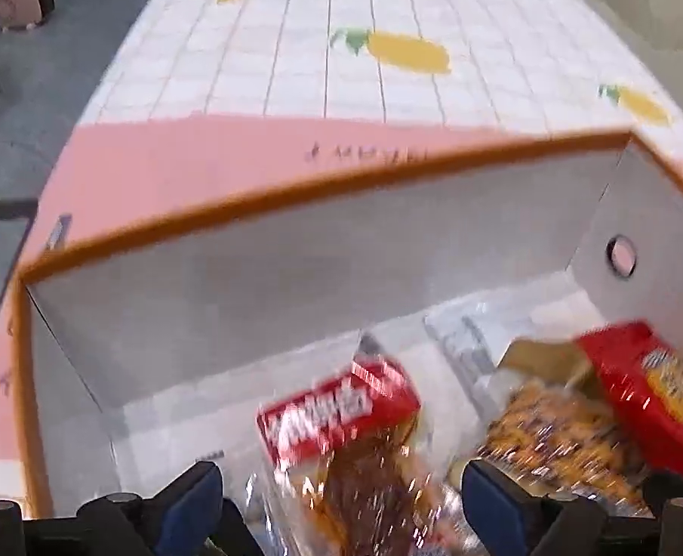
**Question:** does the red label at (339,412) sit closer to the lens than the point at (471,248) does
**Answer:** yes

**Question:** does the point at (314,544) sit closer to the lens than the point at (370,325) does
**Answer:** yes

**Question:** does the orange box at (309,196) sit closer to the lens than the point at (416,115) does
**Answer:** yes

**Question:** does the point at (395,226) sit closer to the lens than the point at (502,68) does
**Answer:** yes

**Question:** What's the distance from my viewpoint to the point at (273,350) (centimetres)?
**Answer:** 27.9

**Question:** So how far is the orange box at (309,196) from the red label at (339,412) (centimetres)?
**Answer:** 8.8

